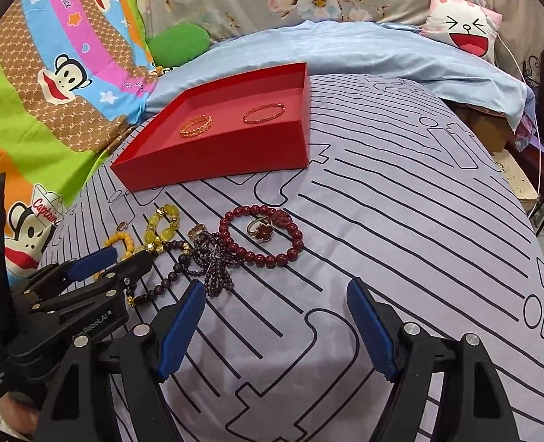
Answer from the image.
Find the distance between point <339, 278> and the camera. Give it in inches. 5.4 in
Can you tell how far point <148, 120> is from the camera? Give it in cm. 48.4 cm
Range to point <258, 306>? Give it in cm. 14.1 cm
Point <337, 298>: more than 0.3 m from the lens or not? no
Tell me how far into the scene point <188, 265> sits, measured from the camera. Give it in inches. 6.9 in
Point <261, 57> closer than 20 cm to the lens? no
